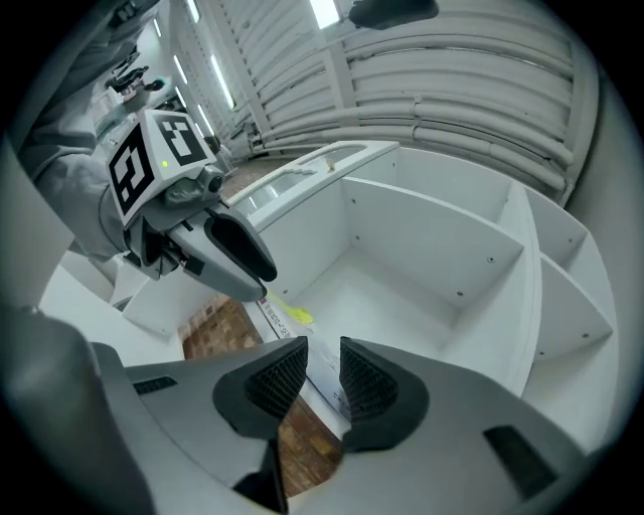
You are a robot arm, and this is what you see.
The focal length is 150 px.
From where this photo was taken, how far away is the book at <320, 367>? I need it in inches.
5.1 inches
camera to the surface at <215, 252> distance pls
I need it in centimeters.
10.5 centimeters
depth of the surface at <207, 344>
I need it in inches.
19.2 inches
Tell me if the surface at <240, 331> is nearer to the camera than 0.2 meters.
nope
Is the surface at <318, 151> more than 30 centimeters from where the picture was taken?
yep
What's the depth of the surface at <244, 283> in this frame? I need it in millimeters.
114 millimeters
